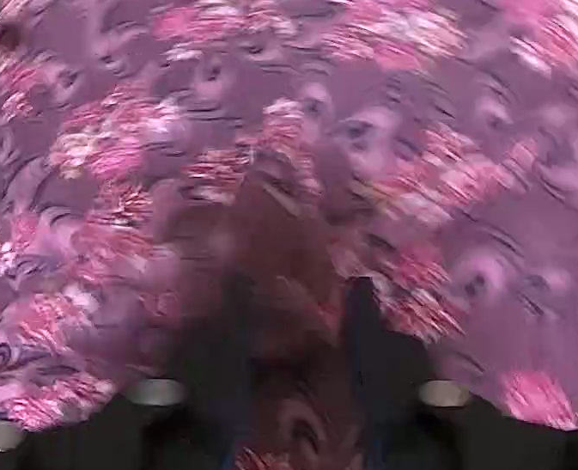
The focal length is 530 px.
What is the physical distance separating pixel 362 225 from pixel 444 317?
4.7 cm

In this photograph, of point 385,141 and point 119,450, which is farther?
point 385,141

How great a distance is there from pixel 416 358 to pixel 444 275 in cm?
9.4

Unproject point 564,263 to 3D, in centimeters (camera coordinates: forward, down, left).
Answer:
(17.1, 1.3, -9.8)

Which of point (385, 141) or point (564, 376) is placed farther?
point (385, 141)

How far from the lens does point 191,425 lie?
78 mm

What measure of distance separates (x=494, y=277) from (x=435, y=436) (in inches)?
4.41

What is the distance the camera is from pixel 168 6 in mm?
274

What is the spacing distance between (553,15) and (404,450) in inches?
8.83

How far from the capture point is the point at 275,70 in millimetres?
239

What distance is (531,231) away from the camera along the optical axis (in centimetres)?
17.9

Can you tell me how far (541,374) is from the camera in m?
0.16

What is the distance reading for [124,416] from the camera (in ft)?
0.25

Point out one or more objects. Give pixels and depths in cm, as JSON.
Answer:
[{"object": "purple floral cloth", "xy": [304, 8], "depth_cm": 25.3}]

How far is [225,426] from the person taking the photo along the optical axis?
3.12 inches

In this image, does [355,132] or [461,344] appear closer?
[461,344]

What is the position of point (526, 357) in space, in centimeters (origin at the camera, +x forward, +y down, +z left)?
(16.2, 4.4, -7.8)

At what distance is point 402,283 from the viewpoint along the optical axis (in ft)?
0.61
